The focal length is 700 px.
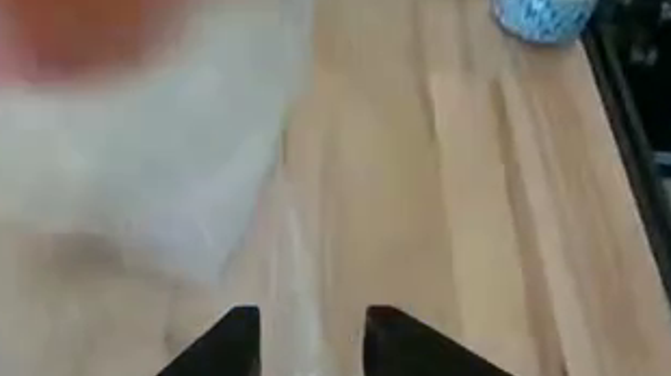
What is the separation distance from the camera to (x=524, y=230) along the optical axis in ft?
1.280

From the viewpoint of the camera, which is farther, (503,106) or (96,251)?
(503,106)

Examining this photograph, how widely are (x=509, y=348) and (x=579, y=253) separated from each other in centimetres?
7.7

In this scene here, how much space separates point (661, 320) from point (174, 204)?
253mm

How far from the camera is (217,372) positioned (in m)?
0.078

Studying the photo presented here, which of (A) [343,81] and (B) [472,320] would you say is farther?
(A) [343,81]

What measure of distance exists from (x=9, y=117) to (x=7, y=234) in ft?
0.254

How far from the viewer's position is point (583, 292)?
1.220 ft

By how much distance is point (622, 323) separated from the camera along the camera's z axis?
0.365m

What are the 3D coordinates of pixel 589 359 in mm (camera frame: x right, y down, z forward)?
(120, 83, 348)

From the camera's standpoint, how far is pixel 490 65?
47.3 cm

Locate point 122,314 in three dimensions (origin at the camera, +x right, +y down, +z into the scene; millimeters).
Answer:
(-98, 58, 310)

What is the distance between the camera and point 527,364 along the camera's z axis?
340 millimetres

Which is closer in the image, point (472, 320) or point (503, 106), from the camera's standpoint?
point (472, 320)

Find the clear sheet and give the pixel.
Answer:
[293,282]

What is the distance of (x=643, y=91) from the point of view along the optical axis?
0.622m

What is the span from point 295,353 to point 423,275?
8.0 centimetres

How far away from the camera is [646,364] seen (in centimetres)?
35.4
